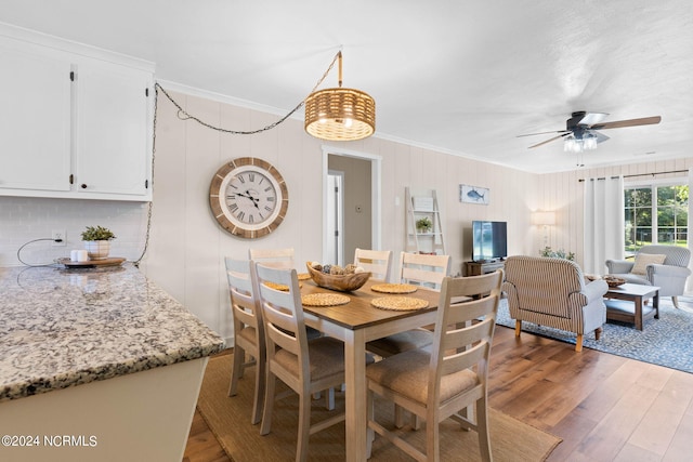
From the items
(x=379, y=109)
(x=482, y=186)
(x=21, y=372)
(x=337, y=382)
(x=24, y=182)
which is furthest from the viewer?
(x=482, y=186)

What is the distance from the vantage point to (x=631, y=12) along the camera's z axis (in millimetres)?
1923

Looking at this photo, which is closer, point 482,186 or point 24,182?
point 24,182

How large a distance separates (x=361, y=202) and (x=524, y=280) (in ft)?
8.68

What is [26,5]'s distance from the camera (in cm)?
189

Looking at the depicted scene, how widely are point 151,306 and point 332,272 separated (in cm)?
117

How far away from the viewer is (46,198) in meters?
2.39

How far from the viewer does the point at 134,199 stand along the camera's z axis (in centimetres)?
252

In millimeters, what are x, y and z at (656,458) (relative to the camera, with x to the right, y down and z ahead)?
(1599, 1172, 1728)

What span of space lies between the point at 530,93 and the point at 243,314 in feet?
10.2

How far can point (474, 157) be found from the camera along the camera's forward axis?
5801 mm

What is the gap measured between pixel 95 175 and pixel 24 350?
6.94ft

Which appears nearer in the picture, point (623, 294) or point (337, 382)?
point (337, 382)

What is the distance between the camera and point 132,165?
247 cm

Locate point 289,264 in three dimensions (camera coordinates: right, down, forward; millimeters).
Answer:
(-475, 281, 2803)

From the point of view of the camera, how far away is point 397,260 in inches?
180

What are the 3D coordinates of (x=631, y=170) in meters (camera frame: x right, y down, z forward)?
(5.23, -1.11, 6.14)

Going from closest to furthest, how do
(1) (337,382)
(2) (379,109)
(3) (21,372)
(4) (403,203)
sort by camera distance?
(3) (21,372), (1) (337,382), (2) (379,109), (4) (403,203)

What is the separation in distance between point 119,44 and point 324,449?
2.88m

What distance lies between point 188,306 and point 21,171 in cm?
152

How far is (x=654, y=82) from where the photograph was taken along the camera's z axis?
2830 mm

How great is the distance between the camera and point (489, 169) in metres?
6.16

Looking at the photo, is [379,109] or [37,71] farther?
[379,109]
